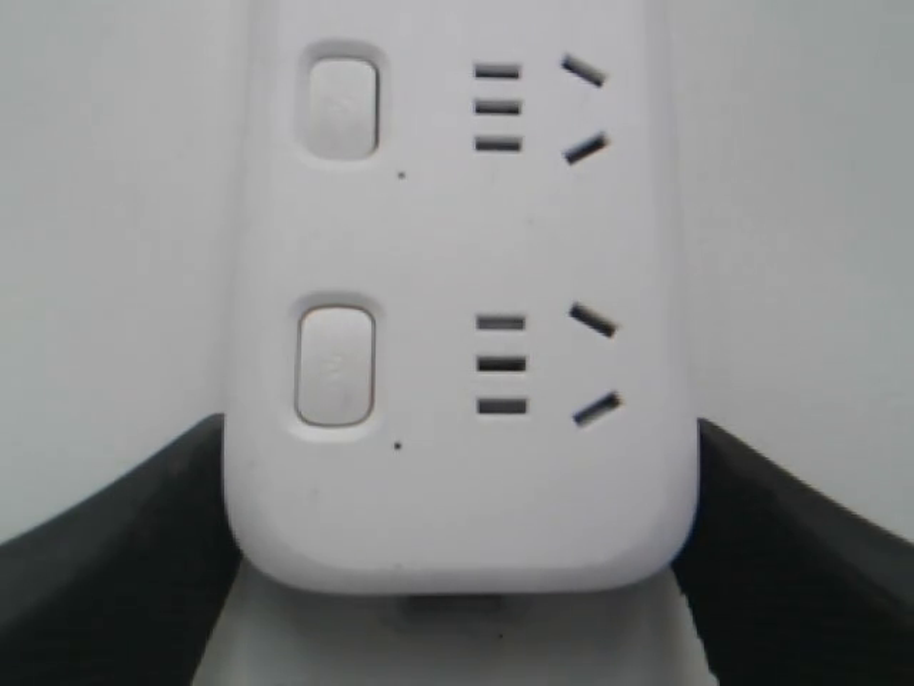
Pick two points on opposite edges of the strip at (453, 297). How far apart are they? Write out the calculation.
Actual span ≈ 6.1 cm
Opposite edges: (236, 297), (674, 297)
Apparent span = 674 - 236 = 438 px
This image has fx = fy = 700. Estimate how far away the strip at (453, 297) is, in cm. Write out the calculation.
Distance = focal length * actual span / apparent span = 700 * 6.1 / 438 = 9.7 cm
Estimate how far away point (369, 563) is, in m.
0.09
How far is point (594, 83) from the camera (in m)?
0.11
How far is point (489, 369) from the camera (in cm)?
9.5
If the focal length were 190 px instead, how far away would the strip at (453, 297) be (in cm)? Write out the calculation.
Distance = focal length * actual span / apparent span = 190 * 6.1 / 438 = 2.6 cm
